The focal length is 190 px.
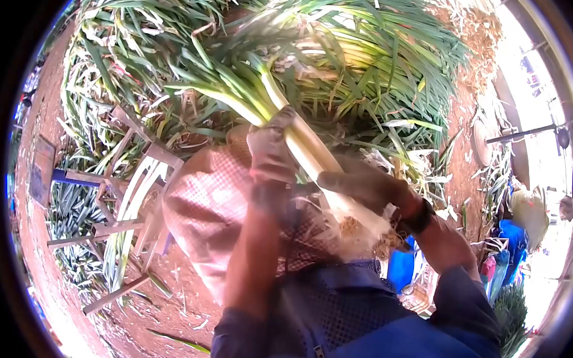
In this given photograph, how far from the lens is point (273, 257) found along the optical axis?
27.2cm

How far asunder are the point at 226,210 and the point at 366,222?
0.880 feet

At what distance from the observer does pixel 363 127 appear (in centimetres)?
85.6

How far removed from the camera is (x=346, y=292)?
0.678ft

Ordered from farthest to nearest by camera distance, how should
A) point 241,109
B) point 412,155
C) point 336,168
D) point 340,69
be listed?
point 412,155 → point 340,69 → point 241,109 → point 336,168

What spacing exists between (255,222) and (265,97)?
0.252 m

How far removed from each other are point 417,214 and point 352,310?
0.559 feet

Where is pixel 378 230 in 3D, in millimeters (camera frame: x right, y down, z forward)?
(113, 63, 210)

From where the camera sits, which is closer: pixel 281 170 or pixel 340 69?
pixel 281 170

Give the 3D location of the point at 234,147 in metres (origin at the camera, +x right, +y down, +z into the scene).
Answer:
(-0.103, -0.062, 0.361)

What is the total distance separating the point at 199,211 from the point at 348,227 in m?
0.302

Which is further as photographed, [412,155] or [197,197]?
[412,155]

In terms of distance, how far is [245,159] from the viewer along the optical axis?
1.169 feet

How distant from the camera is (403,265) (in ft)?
2.081

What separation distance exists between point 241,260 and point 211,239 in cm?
13.9

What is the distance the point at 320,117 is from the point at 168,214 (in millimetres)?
746

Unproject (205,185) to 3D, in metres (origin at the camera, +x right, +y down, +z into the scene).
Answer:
(-0.165, 0.013, 0.362)

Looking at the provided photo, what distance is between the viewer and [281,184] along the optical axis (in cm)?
29.0

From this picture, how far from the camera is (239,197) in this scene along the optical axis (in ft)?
1.142

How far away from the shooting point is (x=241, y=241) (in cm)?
27.2

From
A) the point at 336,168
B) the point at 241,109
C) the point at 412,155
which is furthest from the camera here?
the point at 412,155

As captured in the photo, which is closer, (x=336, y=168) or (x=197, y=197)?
(x=336, y=168)

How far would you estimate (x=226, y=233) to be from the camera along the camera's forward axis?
0.370 m
